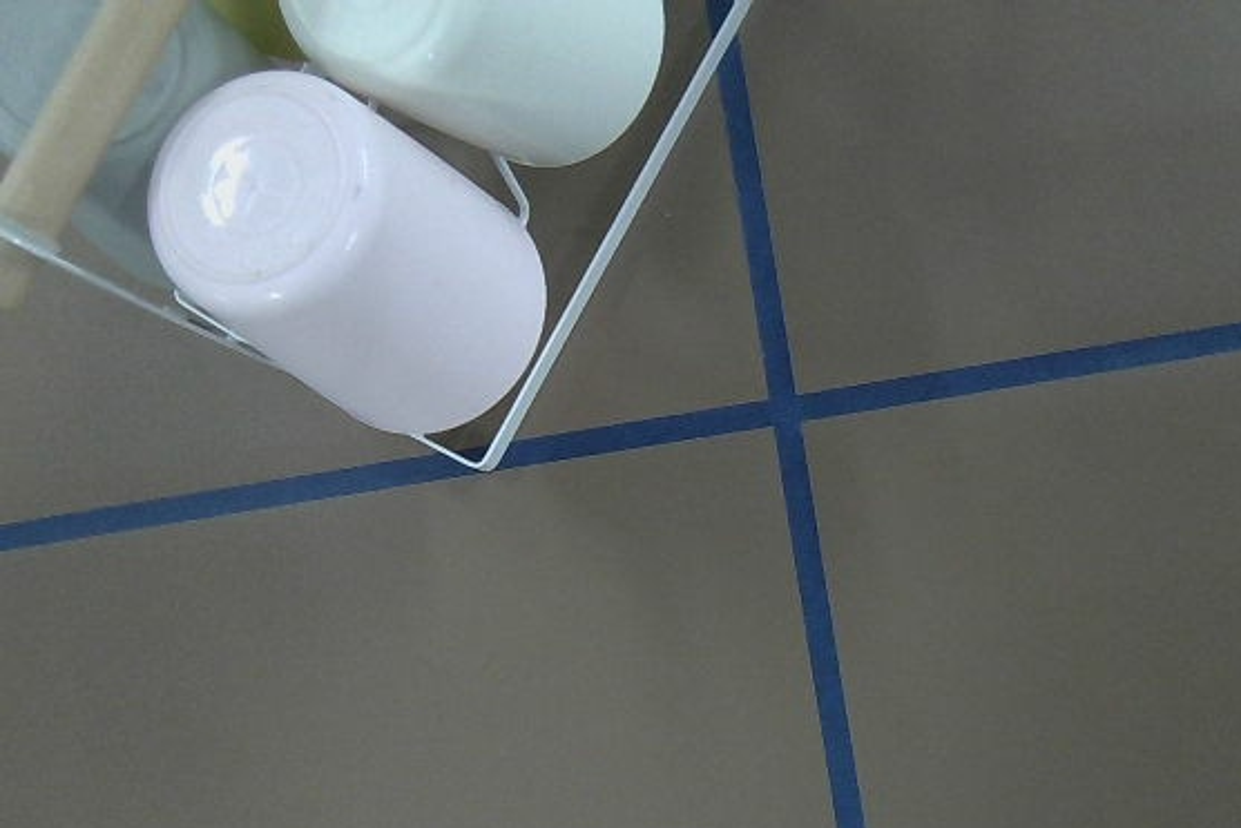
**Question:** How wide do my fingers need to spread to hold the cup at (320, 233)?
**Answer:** Just about 61 millimeters.

